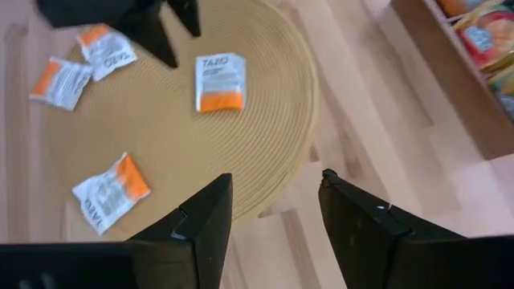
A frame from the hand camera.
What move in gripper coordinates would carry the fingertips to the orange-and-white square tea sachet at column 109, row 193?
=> 0.182 m to the left, then 0.107 m down, then 0.168 m forward
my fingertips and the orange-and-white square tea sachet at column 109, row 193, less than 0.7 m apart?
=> Yes
